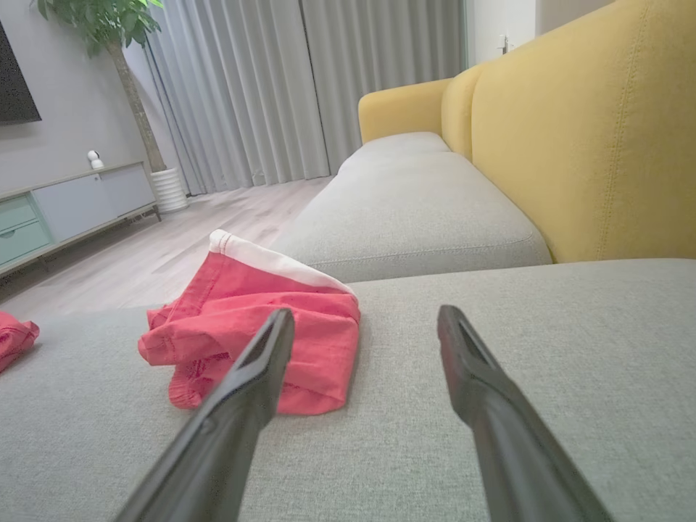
**distance from camera to the spot at pixel (x=409, y=45) (m)?**
3.345 metres

**Is the spot at pixel (x=300, y=384) more in the foreground than the spot at pixel (x=262, y=207)?**
Yes

**Would the spot at pixel (x=665, y=92) be farther from the viewpoint than the spot at pixel (x=578, y=246)?**
No

